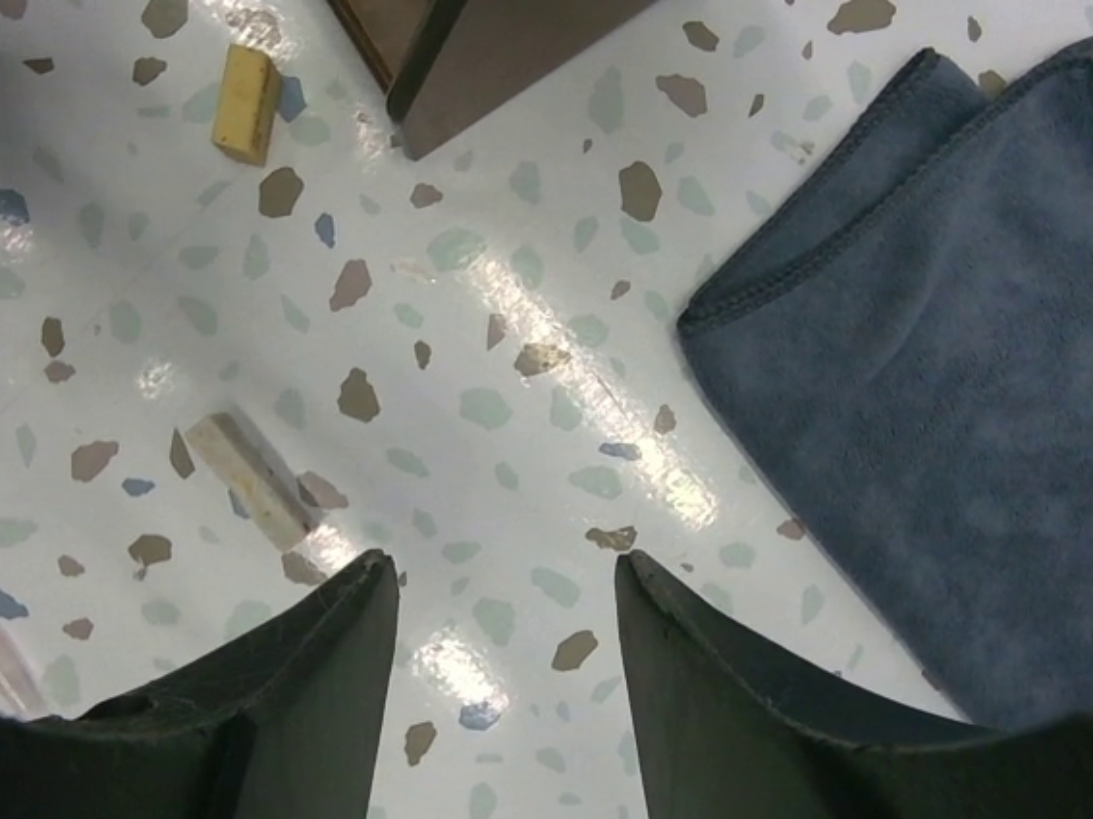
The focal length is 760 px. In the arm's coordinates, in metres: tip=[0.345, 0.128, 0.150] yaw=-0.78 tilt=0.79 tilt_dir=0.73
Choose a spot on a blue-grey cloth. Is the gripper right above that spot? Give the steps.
Blue-grey cloth: pixel (901, 347)
Spot straight below the gripper: (484, 487)
Error right in the picture ~ 0.152 m
Error up in the picture ~ 0.052 m
Picture right, in the arm's axes = (cos(yaw), sin(yaw)) = (cos(-0.78), sin(-0.78)) = (0.711, -0.703)
Picture up, in the arm's axes = (-sin(yaw), cos(yaw)) = (0.703, 0.711)
Move = error right * picture right + error up * picture up = 0.152 * (0.711, -0.703) + 0.052 * (0.703, 0.711) = (0.145, -0.070) m
Target = tip + move = (0.345, 0.128) + (0.145, -0.070) = (0.490, 0.058) m
Distance to move = sqrt(0.145**2 + (-0.070)**2) = 0.161 m
Lined up (within 0.02 m)? 0.161 >= 0.02, so no
